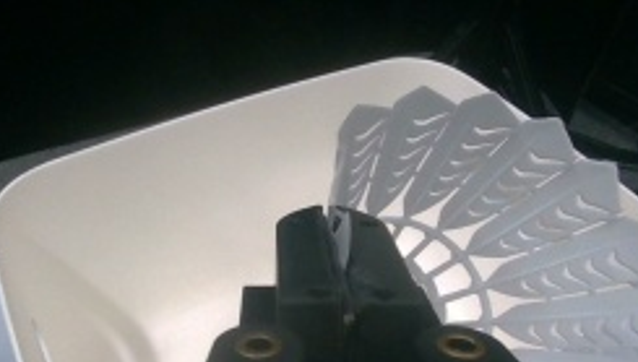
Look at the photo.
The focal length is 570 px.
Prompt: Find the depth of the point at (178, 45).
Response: ~1.28 m

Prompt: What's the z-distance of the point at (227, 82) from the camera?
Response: ~1.40 m

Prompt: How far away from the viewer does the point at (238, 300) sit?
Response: ~0.37 m

